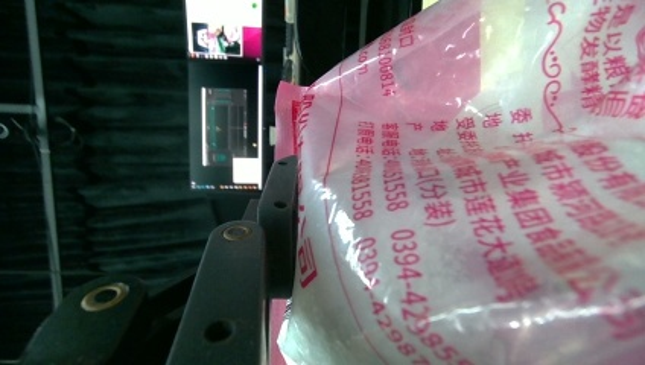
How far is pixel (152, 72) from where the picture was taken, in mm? 1824 mm.
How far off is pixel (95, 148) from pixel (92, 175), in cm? 16.4 cm.
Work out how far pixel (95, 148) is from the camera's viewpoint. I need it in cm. 187.6 cm.
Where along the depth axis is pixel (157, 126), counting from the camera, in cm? 189.0 cm.
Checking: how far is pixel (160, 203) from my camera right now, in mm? 1982 mm.
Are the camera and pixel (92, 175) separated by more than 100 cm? Yep.
